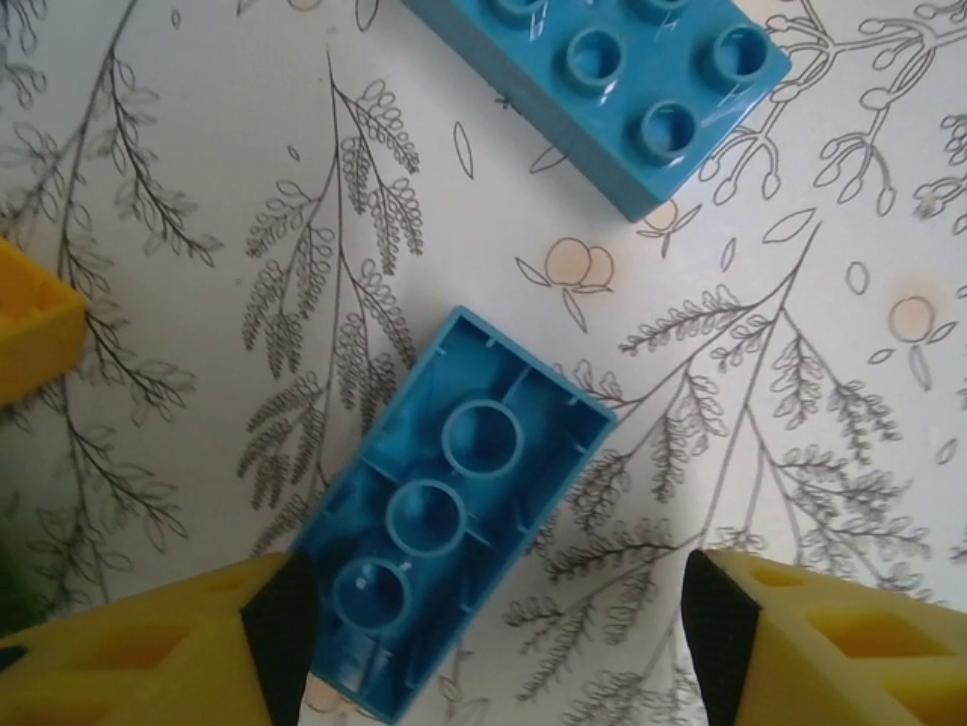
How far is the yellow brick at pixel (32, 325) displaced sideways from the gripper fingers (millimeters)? left by 80 millimeters
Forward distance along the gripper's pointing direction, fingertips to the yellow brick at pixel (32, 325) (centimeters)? around 2 centimeters
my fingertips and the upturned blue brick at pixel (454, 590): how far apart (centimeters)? around 1 centimeter
